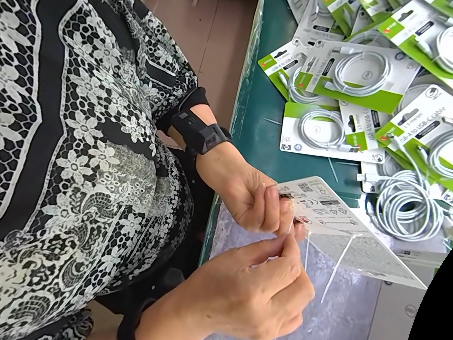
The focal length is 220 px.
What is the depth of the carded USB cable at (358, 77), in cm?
39.4
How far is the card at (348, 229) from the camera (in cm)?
24.9
